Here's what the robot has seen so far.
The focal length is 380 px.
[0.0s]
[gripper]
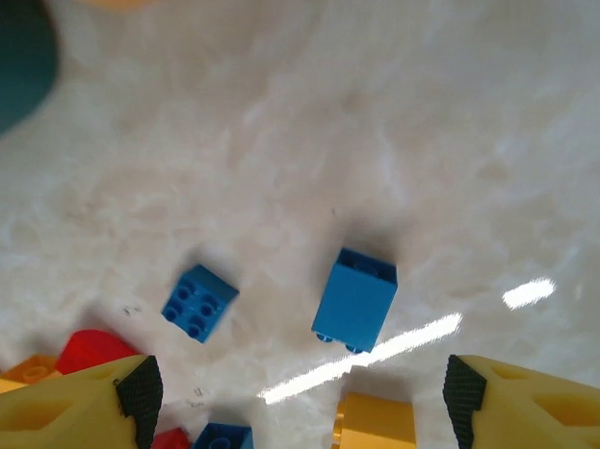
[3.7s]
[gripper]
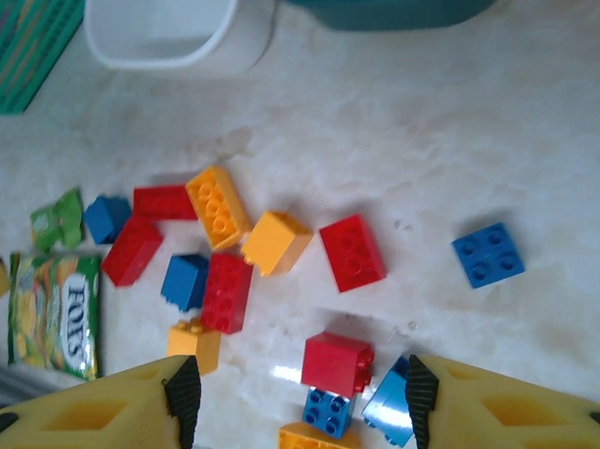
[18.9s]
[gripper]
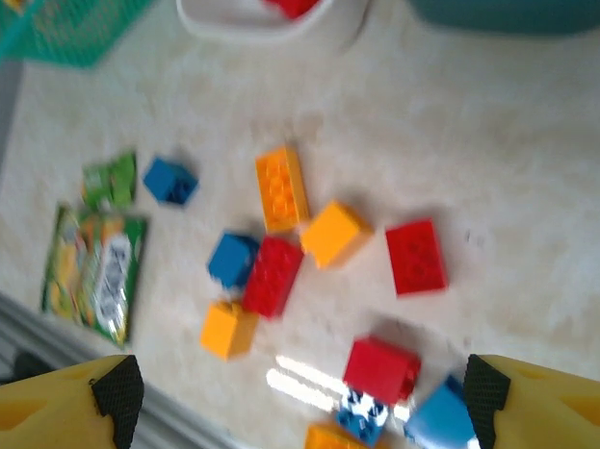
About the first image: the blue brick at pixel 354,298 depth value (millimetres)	180
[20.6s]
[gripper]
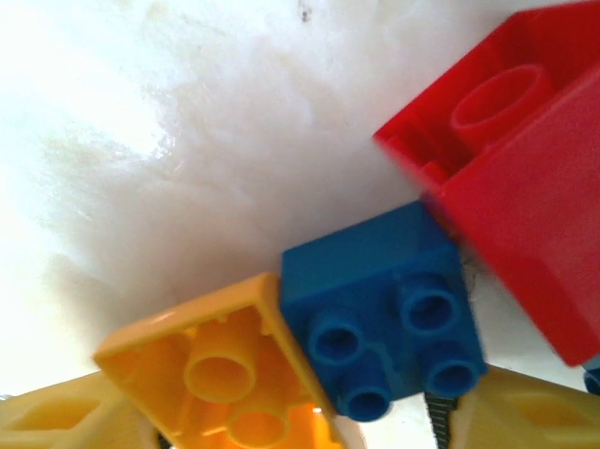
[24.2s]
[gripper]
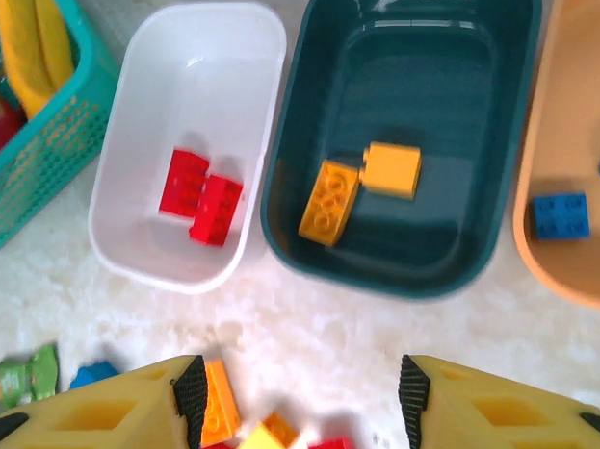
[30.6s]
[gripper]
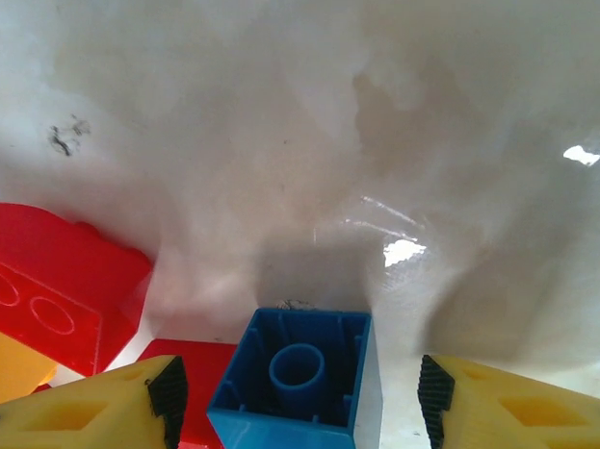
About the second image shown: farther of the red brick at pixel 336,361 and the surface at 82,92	surface at 82,92
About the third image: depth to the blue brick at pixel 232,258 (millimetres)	310
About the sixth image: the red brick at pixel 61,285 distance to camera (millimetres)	86
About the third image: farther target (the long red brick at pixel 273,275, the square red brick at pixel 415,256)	long red brick
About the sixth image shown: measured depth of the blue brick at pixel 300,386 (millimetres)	85
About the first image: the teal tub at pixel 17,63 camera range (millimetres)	196
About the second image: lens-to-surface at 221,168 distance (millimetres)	338
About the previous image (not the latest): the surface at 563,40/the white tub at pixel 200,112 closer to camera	surface at 563,40
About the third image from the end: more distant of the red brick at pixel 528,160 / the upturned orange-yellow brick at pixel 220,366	upturned orange-yellow brick
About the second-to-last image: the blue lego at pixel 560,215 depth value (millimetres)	261
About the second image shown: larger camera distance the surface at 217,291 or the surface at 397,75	surface at 217,291
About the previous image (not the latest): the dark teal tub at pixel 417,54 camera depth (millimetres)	328
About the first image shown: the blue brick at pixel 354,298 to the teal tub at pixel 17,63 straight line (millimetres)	209
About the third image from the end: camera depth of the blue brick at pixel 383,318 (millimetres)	64
